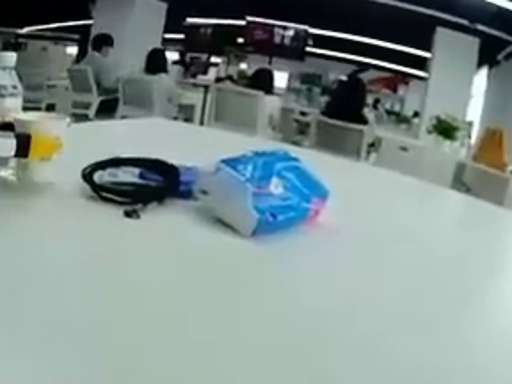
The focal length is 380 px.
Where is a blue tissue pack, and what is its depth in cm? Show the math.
Location: (264, 192)
Edge pixels: (250, 151), (273, 232)
Size in pixels = √((273 − 250)² + (232 − 151)²) = 84 px
Real size ≈ 10.0 cm
Distance from the camera = focal length × real size ÷ size in pixels = 380 × 10.0 ÷ 84 = 45.2 cm
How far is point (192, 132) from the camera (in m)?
1.12
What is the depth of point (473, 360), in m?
0.23
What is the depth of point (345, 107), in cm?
288.3
